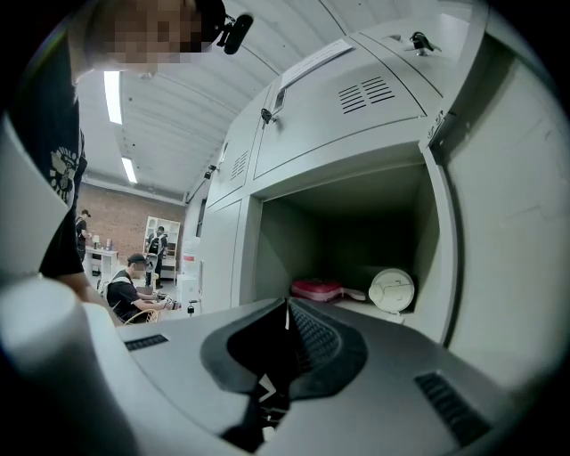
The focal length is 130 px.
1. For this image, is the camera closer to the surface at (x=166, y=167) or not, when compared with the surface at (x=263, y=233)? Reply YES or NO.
NO
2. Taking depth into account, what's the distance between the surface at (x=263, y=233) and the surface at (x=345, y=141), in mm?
204 mm
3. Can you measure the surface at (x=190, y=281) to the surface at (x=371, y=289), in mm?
1878 mm
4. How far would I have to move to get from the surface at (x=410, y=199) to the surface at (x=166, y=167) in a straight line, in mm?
3969 mm
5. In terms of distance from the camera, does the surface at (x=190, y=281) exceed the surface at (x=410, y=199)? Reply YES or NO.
YES
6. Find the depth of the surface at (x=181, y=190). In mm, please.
3554 mm
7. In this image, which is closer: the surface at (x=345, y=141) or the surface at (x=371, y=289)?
The surface at (x=345, y=141)
